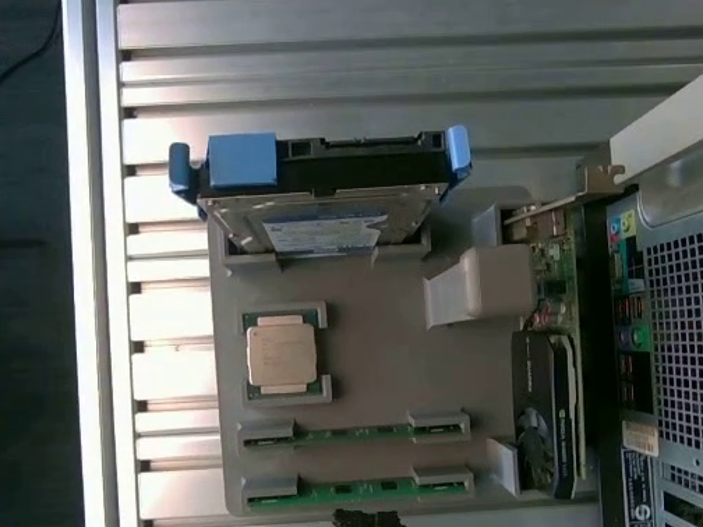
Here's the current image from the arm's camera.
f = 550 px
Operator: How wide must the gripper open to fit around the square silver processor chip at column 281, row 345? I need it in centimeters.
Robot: 4.3
